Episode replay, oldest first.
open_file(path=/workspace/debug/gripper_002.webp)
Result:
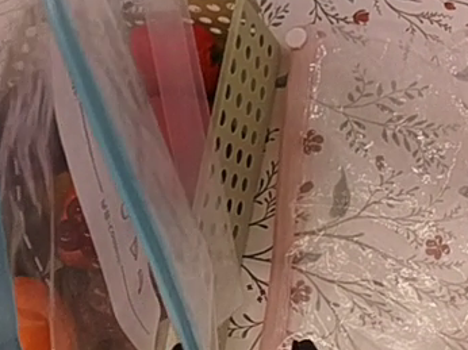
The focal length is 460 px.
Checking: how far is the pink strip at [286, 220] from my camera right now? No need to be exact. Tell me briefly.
The depth of the pink strip at [286, 220] is 29 cm.
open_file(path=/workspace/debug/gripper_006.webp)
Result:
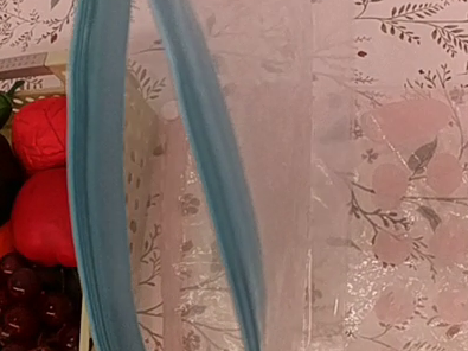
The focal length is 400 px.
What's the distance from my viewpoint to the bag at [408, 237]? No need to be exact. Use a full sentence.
The camera's distance to the bag at [408, 237] comes out to 25 cm.
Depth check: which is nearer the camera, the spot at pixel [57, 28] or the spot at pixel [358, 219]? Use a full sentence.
Weighing the spot at pixel [57, 28] against the spot at pixel [358, 219] for camera distance, the nearer is the spot at pixel [358, 219].
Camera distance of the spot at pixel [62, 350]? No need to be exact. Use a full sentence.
The camera's distance to the spot at pixel [62, 350] comes out to 20 cm.
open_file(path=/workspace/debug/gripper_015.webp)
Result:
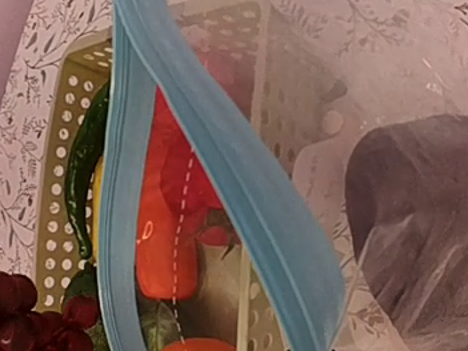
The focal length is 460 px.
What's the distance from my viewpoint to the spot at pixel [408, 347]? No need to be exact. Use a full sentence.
The spot at pixel [408, 347] appears at a camera distance of 23 cm.
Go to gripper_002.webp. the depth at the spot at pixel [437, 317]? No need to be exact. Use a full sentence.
The scene depth at the spot at pixel [437, 317] is 24 cm.
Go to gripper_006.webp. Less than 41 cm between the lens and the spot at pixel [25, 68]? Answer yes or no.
yes
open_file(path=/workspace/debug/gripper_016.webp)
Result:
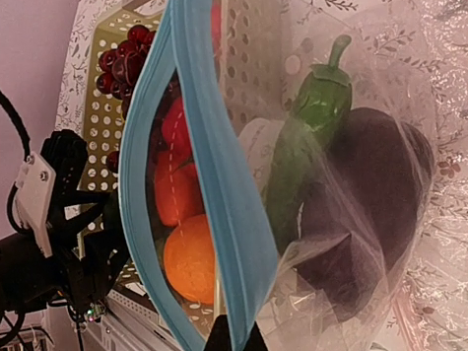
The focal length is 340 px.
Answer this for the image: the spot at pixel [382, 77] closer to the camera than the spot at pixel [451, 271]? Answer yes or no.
no
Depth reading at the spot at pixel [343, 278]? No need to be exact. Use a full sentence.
The scene depth at the spot at pixel [343, 278] is 21 cm.
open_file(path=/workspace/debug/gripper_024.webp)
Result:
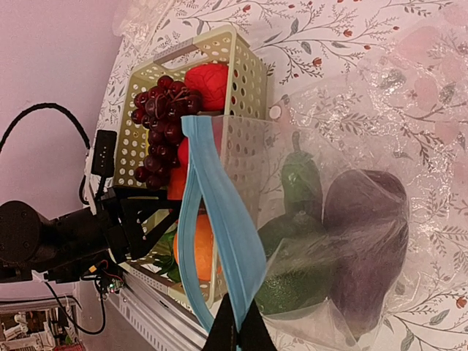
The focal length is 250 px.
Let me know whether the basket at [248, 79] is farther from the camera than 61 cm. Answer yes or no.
no
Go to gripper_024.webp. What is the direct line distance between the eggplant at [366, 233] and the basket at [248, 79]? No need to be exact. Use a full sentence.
In the real scene, the eggplant at [366, 233] and the basket at [248, 79] are separated by 19 cm, point to point.
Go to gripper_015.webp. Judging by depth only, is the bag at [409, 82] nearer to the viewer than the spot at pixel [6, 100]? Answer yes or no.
yes
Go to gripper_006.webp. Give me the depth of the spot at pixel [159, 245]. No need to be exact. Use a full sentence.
The camera's distance to the spot at pixel [159, 245] comes out to 28 cm.
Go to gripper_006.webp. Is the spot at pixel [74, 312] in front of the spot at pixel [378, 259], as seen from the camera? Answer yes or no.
yes
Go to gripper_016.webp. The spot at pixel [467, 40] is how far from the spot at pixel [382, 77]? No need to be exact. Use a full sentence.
The distance separating the spot at pixel [382, 77] and the spot at pixel [467, 40] is roughly 7 cm.
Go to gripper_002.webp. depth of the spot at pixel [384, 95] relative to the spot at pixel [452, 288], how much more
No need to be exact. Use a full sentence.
The range offset of the spot at pixel [384, 95] beyond the spot at pixel [452, 288] is 4 cm.
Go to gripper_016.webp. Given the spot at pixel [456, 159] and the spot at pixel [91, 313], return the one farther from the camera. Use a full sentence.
Of the pair the spot at pixel [456, 159] and the spot at pixel [91, 313], the one farther out is the spot at pixel [91, 313].
